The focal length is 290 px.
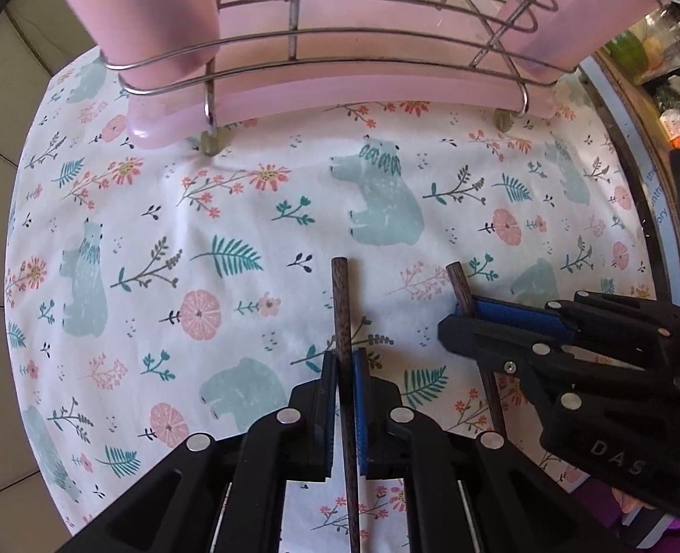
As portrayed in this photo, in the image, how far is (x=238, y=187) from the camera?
0.126 metres

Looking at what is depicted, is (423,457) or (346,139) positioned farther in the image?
(346,139)

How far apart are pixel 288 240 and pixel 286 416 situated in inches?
2.96

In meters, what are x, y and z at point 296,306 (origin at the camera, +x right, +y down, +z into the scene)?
(-0.018, 0.013, 0.124)

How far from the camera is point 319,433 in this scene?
0.247 feet

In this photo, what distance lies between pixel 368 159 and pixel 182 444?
0.140 meters

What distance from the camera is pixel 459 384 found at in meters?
0.126

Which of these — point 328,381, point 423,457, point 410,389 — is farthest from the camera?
point 410,389

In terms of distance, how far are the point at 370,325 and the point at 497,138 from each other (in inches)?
5.78

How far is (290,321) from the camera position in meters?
0.123

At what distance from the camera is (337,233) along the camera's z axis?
131mm

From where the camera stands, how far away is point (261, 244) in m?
0.126

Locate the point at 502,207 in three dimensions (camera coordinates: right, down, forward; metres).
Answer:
(0.093, -0.040, 0.147)

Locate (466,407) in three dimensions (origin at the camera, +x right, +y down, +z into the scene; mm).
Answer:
(62, 64, 124)

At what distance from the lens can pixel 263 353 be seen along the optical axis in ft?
0.393

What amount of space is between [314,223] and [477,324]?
0.083m

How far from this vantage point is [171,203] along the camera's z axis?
0.407 feet

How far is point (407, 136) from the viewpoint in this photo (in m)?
0.143

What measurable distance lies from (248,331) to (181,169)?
0.290ft

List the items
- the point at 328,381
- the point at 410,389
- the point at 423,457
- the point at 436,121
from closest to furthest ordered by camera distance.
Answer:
the point at 423,457 → the point at 328,381 → the point at 410,389 → the point at 436,121

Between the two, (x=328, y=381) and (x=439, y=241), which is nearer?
(x=328, y=381)

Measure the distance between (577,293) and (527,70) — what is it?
134 mm
